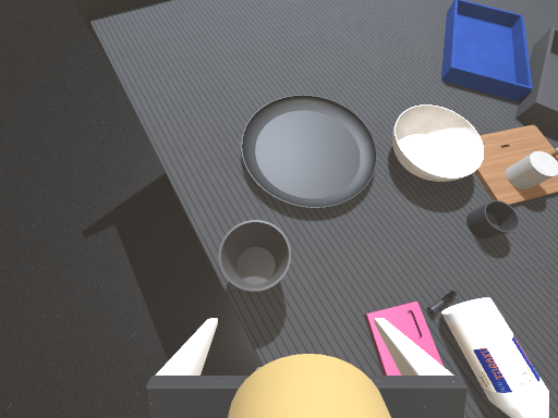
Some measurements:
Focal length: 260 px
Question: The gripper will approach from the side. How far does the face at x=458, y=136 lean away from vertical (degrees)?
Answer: 31

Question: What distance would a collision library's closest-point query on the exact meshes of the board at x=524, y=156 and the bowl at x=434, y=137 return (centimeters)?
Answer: 2.3

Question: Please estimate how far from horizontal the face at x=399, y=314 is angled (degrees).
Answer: 0

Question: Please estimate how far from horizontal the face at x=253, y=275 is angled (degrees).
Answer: 0

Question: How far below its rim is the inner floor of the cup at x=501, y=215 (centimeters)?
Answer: 3.4

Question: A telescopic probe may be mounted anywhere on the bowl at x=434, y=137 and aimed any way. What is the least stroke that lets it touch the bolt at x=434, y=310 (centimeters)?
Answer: 16.9

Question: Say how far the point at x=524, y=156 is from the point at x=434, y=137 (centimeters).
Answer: 17.1

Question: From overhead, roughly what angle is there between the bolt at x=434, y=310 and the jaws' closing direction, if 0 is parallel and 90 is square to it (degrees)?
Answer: 31

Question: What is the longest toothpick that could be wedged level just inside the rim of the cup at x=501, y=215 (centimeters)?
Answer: 4.9

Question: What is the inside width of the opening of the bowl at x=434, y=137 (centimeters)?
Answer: 14.8

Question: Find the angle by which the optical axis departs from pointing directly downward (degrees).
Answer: 24

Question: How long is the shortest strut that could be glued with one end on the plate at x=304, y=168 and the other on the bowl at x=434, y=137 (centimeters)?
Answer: 2.7

